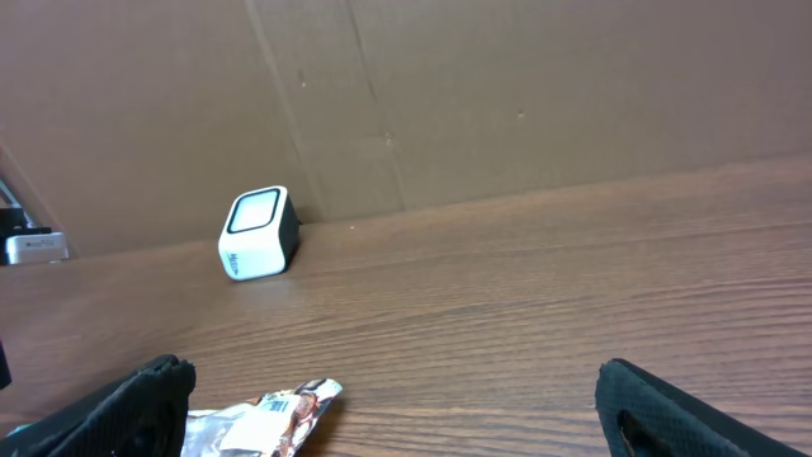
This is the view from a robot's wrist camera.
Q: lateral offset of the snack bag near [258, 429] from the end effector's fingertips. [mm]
left 102
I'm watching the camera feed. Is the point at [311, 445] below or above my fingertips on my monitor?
below
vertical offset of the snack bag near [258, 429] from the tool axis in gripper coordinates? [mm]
down 177
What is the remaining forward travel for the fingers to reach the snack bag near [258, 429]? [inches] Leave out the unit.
5.1
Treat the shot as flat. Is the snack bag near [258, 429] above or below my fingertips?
below
